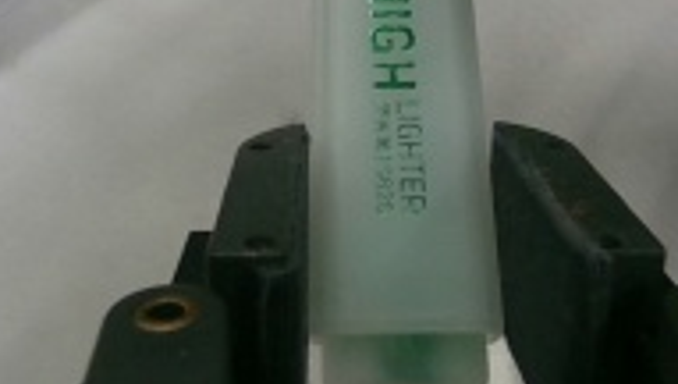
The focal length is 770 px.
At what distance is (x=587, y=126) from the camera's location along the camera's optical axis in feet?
0.751

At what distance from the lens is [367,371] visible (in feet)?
0.274

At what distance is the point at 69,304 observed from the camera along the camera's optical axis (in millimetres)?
177

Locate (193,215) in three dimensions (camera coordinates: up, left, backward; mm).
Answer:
(-5, 37, -195)

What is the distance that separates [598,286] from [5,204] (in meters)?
0.161

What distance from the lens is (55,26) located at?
0.232 m

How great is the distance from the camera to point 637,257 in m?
0.070

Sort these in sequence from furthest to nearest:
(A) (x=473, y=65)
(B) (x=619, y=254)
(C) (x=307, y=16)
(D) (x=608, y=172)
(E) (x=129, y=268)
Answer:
(C) (x=307, y=16), (D) (x=608, y=172), (E) (x=129, y=268), (A) (x=473, y=65), (B) (x=619, y=254)

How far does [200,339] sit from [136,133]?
0.154 m

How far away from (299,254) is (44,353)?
11.6 cm

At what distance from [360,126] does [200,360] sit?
3.5cm

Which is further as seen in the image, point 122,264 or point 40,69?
point 40,69

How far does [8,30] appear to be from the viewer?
0.229 m

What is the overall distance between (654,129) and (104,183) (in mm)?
160

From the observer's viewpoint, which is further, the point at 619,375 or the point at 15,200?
the point at 15,200

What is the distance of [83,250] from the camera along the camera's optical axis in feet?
0.608

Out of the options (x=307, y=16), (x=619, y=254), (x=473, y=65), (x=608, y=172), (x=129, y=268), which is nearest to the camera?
(x=619, y=254)

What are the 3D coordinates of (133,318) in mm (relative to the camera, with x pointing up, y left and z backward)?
(-11, 18, -68)

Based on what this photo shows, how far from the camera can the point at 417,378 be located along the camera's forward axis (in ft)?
0.271

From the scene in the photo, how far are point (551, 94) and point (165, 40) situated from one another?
0.120 meters

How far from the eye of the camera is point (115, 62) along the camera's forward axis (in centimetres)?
22.5

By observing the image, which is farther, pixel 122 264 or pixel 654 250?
pixel 122 264

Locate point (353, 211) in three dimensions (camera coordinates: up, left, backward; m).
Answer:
(-0.002, -0.002, -0.085)
